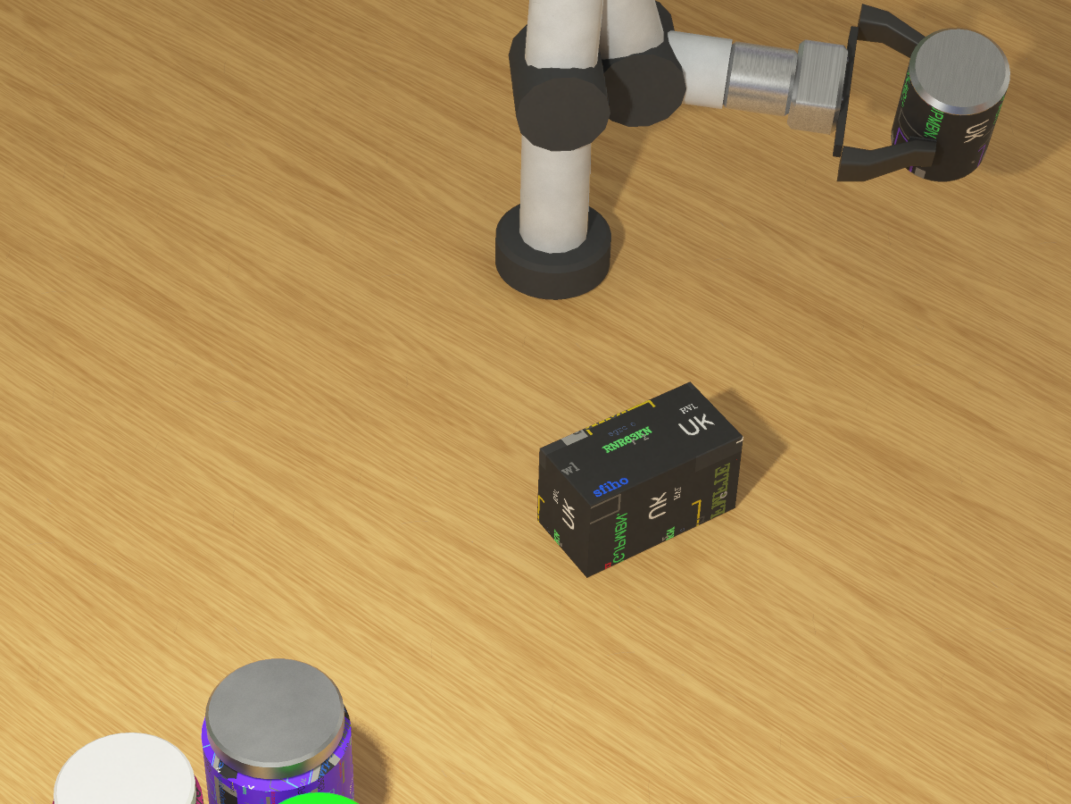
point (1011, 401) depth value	188 cm.
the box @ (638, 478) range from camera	172 cm.
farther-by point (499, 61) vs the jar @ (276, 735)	69 cm.
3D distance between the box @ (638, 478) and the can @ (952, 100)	38 cm.
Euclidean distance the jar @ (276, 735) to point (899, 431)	59 cm.
